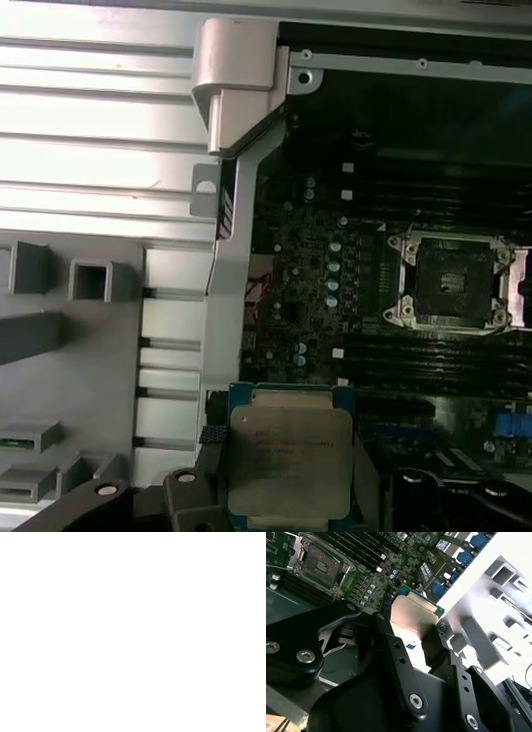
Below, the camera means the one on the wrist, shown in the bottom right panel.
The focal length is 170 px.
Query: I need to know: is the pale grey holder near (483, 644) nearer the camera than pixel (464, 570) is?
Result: no
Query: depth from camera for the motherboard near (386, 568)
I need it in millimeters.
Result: 294
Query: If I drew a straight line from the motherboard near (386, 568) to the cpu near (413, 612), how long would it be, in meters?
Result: 0.181
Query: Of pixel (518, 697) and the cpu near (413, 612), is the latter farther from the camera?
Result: no
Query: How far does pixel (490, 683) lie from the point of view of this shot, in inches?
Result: 4.0
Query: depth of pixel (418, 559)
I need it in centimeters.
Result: 28.8
